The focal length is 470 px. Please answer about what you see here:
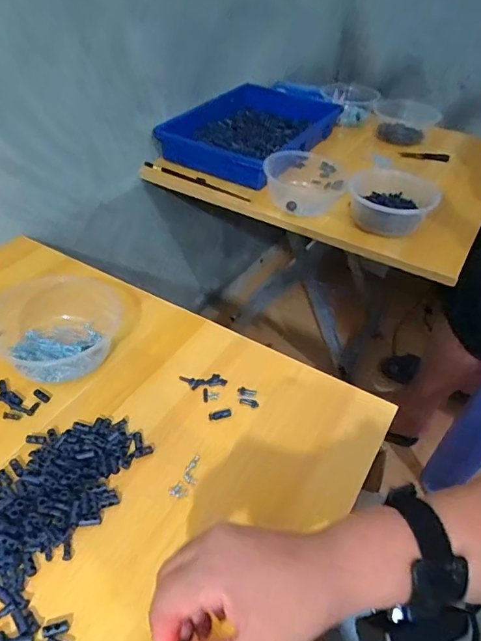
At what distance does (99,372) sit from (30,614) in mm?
234

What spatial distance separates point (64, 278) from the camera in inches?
20.78

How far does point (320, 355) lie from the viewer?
1193 millimetres

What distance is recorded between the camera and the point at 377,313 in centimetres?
111.3

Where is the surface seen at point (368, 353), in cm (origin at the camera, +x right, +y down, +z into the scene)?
(30.3, 8.1, 112.6)

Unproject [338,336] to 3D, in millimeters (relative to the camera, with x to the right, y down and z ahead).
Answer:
(238, 42, 1158)

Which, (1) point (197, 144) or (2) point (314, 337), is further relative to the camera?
(2) point (314, 337)

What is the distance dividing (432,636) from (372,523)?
81 mm

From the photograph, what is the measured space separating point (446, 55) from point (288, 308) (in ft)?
1.95

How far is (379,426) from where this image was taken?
18.66 inches

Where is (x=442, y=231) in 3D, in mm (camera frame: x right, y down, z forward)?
(298, -129, 718)

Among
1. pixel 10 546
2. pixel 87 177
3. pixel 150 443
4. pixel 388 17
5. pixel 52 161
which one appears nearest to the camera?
pixel 10 546

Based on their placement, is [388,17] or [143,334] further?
[388,17]

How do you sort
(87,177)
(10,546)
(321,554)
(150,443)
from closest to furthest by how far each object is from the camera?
(321,554), (10,546), (150,443), (87,177)

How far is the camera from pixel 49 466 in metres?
0.40

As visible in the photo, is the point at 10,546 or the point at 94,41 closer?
the point at 10,546

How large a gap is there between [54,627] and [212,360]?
0.953 ft

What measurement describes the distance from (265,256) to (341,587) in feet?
3.58

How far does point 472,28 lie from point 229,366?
2.487ft

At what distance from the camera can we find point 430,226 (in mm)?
737

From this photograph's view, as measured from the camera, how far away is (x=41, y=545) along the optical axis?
1.171 feet

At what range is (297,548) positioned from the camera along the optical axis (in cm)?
26.6

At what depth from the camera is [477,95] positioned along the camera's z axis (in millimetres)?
1061
